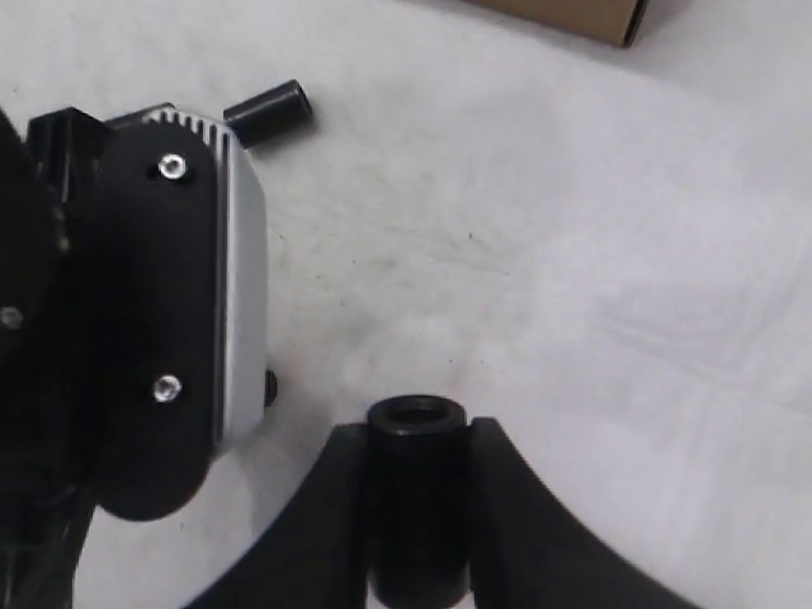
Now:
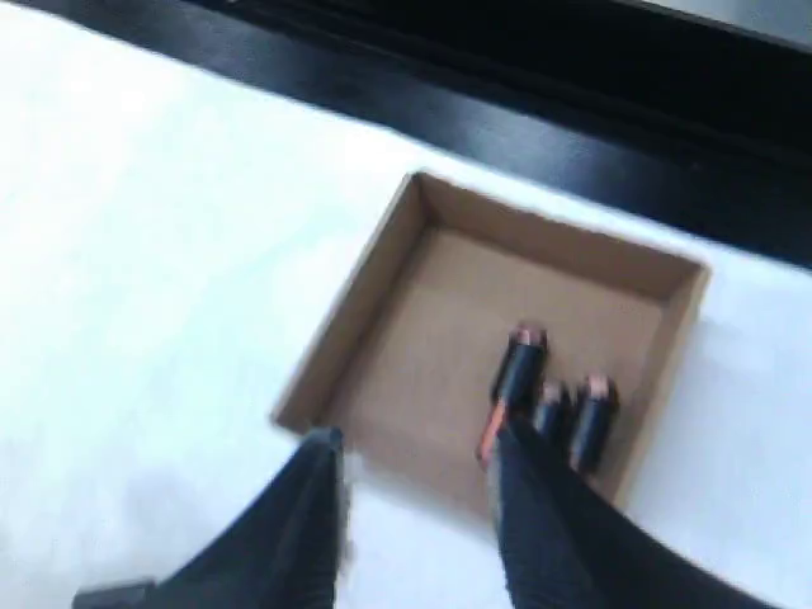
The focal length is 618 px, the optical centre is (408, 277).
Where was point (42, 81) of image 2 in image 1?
out of view
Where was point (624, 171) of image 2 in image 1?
out of view
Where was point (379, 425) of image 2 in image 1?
out of view
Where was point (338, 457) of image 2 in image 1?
on the gripper
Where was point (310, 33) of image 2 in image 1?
out of view
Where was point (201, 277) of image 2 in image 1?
out of view
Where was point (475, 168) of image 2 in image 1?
out of view
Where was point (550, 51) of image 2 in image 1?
out of view
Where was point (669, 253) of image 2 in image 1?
out of view
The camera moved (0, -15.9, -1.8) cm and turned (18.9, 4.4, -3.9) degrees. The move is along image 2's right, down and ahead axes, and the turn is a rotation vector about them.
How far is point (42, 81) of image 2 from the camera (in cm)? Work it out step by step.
In image 1: out of view, so can't triangulate
Estimated depth ~ 45.0 cm
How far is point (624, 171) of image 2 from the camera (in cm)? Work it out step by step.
In image 1: out of view, so can't triangulate
Estimated depth ~ 39.2 cm
